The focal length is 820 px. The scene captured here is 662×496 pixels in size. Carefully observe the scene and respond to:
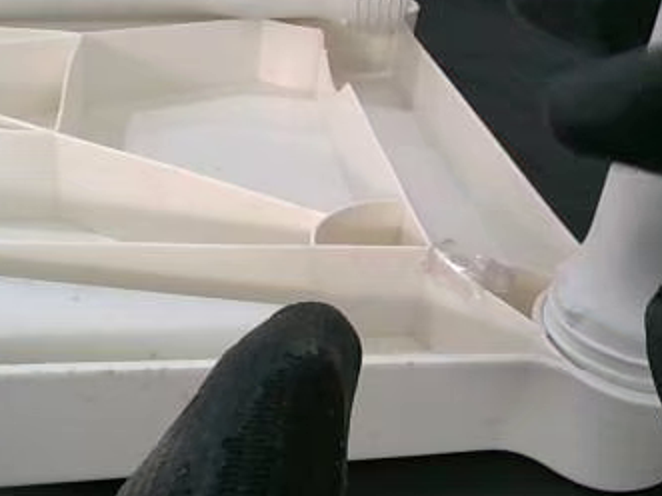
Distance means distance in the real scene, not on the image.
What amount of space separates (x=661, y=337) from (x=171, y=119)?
0.33 meters

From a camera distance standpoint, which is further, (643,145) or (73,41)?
(73,41)

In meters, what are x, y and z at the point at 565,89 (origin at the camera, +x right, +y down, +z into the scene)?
(0.046, -0.032, 0.162)

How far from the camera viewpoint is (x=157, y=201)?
0.26 meters

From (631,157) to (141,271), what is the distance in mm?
129

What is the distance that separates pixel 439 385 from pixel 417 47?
0.851ft

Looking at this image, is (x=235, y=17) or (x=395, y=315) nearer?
(x=395, y=315)

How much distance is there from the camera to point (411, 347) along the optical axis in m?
0.24

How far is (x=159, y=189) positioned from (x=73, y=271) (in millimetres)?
44

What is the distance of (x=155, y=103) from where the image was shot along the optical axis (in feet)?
1.32

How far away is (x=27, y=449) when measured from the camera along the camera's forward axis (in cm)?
20.0

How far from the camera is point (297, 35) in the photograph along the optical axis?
43.1 cm

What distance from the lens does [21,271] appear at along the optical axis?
228mm

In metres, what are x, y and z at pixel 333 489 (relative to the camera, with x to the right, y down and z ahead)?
(0.000, 0.023, 0.081)

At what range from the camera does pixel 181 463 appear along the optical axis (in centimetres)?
6.9

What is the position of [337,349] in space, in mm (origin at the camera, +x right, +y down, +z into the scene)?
(1, 11, 91)

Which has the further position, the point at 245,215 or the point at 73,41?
the point at 73,41

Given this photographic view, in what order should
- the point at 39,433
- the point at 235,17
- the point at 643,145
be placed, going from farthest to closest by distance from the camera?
the point at 235,17
the point at 39,433
the point at 643,145

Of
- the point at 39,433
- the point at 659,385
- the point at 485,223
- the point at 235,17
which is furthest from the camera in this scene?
the point at 235,17

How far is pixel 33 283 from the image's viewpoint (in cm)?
22.4

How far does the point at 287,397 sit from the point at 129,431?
134 millimetres

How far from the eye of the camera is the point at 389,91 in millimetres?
446
